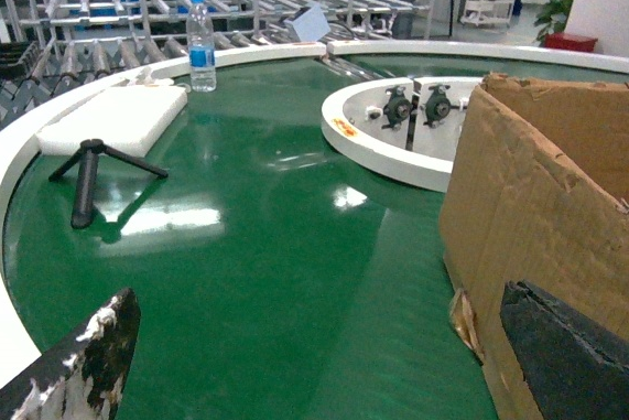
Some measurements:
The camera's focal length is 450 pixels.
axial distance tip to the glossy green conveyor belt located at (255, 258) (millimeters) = 321
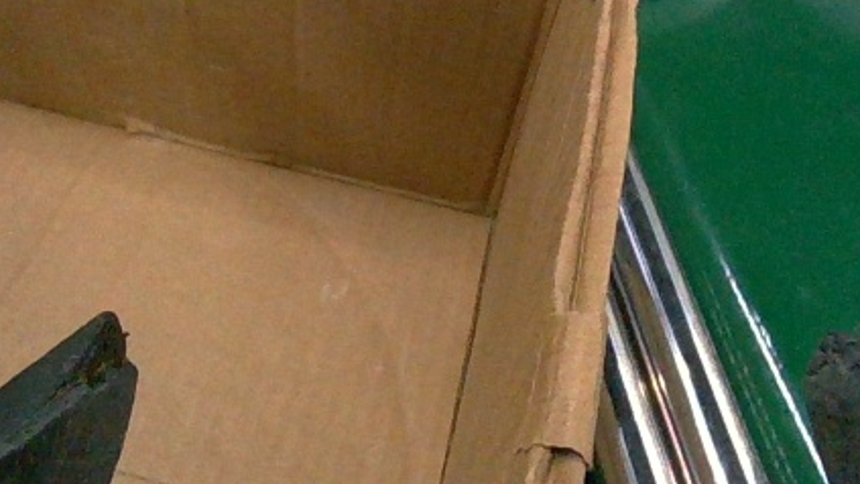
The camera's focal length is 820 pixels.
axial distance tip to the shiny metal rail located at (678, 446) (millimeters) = 147
